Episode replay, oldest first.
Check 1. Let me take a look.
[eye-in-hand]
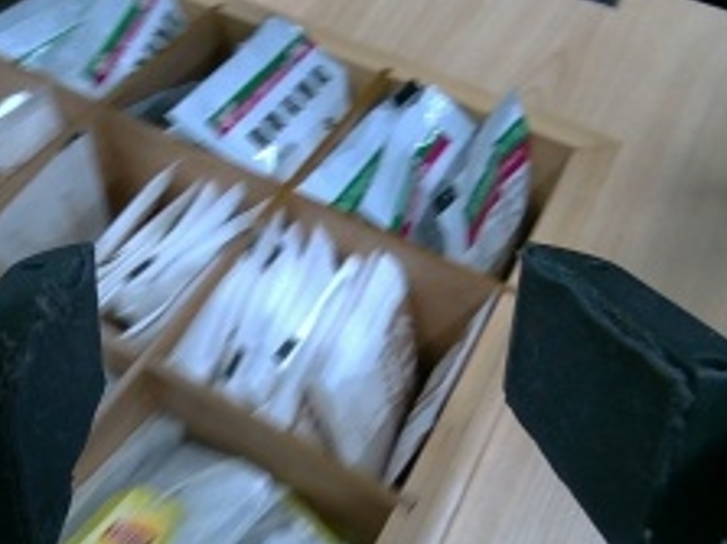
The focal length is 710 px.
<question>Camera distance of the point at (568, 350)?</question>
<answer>~83 mm</answer>
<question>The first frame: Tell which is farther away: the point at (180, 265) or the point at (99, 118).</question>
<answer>The point at (99, 118)</answer>
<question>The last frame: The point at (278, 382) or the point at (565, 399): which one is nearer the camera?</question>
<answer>The point at (565, 399)</answer>
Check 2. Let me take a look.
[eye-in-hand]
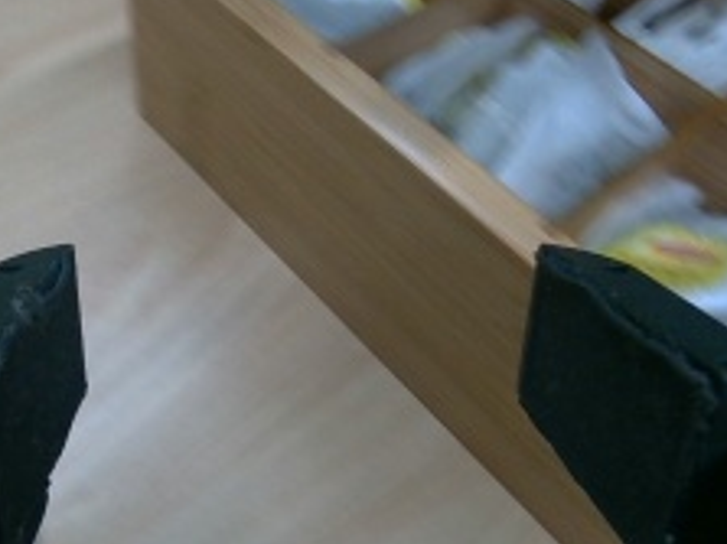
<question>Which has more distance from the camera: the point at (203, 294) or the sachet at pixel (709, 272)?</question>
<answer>The point at (203, 294)</answer>
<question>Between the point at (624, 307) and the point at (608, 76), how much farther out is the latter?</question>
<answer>~122 mm</answer>
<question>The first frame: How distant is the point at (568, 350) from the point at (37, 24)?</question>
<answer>~234 mm</answer>
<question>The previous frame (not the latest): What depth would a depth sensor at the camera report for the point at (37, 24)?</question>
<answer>~244 mm</answer>
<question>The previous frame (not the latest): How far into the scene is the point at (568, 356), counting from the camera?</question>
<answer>~83 mm</answer>
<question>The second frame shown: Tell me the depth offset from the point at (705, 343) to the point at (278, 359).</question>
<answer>~139 mm</answer>
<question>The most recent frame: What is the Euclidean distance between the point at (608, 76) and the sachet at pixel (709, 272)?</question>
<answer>~62 mm</answer>
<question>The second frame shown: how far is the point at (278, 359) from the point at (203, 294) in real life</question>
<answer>~32 mm</answer>
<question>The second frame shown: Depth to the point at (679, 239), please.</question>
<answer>~184 mm</answer>
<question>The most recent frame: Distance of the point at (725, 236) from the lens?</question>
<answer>~184 mm</answer>
